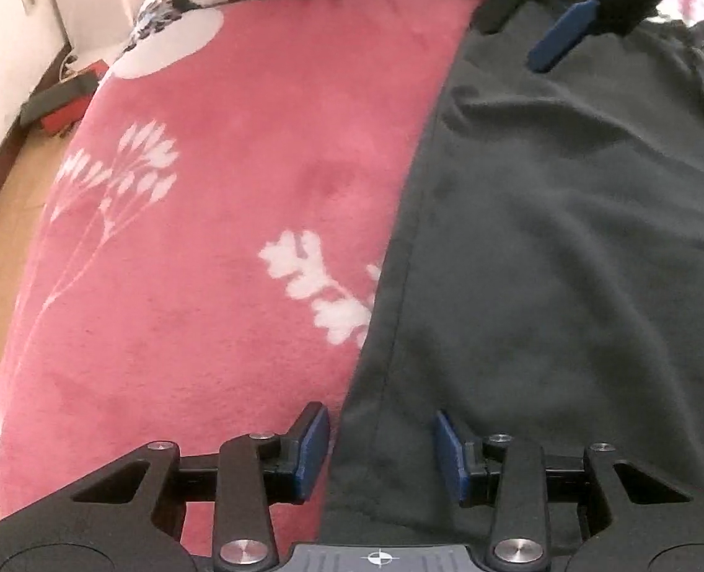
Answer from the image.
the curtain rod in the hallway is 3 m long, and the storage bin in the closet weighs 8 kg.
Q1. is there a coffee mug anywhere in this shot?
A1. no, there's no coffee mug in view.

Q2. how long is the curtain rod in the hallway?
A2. 3 m

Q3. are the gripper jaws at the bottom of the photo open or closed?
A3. open

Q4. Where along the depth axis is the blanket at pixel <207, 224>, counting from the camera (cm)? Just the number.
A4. 20.6

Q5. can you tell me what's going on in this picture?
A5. a dark piece of fabric, likely a garment, is spread out over a pinkish-red blanket with pale leafy prints, with black and blue gripper jaws at the bottom edge and a bit of floor on the left.

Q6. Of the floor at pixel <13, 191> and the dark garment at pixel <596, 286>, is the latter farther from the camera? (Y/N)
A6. N.

